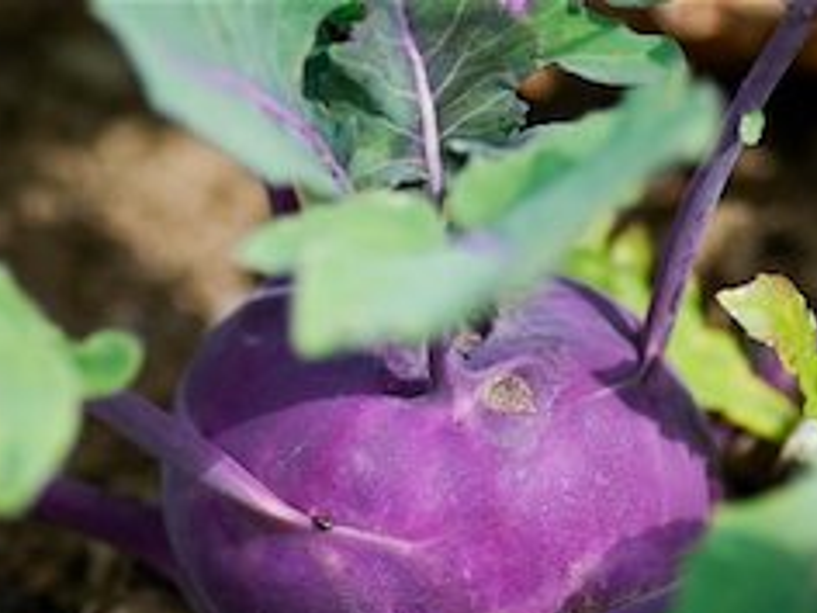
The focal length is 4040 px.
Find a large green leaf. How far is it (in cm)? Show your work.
Location: (486, 223)
Endpoints: (295, 313), (714, 112)
Size in the image = sqrt((714 - 295)^2 + (313 - 112)^2) = 465 px
Physical size: about 6.3 cm
Distance from the camera = focal length * physical size / size in the image = 4040 * 6.3 / 465 = 54.7 cm
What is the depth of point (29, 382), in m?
0.56
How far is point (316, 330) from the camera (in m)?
0.54
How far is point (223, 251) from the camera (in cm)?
83.4
